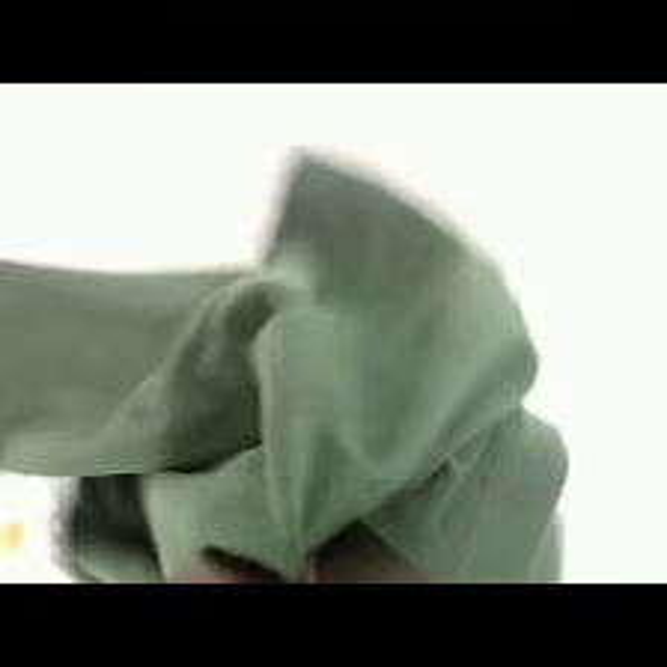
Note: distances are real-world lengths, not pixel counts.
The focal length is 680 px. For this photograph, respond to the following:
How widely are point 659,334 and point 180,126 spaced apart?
1.284 ft

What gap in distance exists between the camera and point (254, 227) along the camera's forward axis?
50.6 cm

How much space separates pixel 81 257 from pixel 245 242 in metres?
0.172

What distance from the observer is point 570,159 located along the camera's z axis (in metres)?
0.384

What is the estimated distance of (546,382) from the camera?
380 mm

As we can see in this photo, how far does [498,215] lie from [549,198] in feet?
0.095

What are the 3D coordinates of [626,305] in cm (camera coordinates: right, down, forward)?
(17.8, -3.5, 36.2)

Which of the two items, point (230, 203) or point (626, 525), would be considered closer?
point (626, 525)

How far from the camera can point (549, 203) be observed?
1.269 ft

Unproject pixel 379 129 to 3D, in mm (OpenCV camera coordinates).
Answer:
(60, -161, 453)

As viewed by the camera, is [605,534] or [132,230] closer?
[605,534]

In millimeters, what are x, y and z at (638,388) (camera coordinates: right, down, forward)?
(182, 9, 356)

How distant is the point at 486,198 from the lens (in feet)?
1.336

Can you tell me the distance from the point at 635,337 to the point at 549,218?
82 millimetres

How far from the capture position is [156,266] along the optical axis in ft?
1.809

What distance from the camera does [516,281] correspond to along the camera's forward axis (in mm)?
394

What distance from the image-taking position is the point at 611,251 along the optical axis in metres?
0.367

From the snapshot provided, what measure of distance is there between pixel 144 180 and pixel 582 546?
1.411ft

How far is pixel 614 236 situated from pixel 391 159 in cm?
14.8

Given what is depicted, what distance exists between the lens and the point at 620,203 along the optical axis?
366mm

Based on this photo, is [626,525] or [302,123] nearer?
[626,525]
